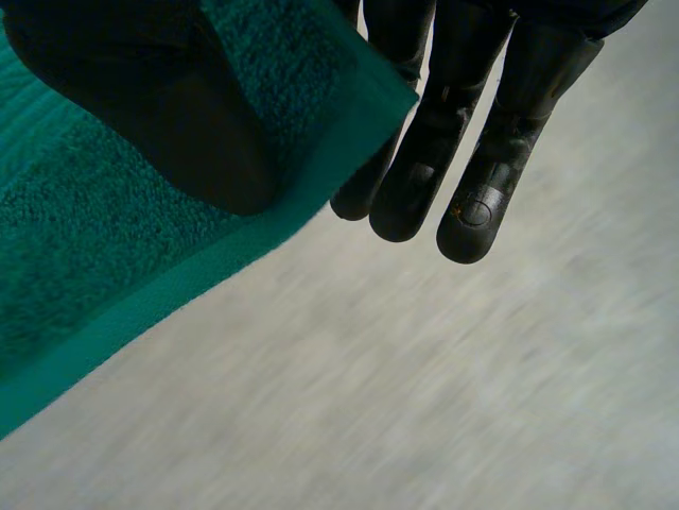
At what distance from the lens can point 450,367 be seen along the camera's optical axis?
591 millimetres

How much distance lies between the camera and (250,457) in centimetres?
52.7

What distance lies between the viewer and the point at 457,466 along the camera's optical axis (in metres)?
0.575

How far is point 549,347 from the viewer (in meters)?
0.616

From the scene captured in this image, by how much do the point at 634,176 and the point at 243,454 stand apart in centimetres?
72.1

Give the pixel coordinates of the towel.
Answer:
(97, 233)

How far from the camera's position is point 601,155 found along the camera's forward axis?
0.660m

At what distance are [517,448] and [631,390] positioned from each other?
0.680ft

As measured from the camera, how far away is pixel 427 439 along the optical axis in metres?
0.573

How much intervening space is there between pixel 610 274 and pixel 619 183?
14.8 centimetres

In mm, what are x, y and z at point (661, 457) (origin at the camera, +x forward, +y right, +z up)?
(628, 493, -311)

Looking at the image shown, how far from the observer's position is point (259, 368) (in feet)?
1.789

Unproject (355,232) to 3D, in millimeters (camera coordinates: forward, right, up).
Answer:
(601, 29, 28)

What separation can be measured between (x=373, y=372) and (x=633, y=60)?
0.655 meters

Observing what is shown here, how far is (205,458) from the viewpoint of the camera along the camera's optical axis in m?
0.516
